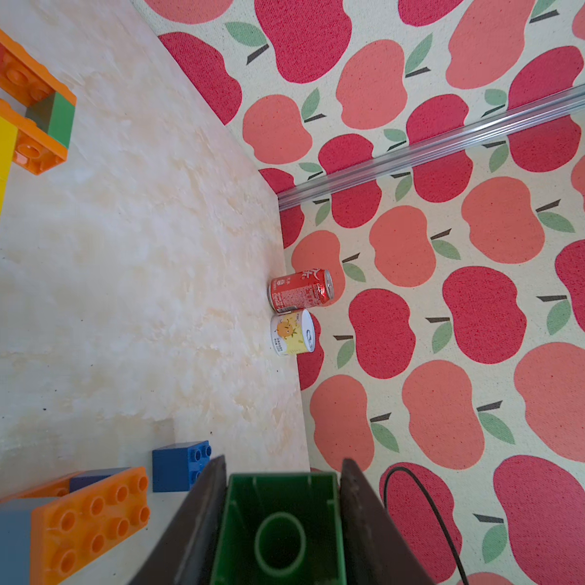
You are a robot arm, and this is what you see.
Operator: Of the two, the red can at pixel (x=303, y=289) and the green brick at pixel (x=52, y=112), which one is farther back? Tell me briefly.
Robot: The red can is farther.
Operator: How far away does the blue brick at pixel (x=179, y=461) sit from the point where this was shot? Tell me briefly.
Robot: I'd estimate 0.276 m.
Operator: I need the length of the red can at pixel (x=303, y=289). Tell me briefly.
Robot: It comes to about 0.122 m.
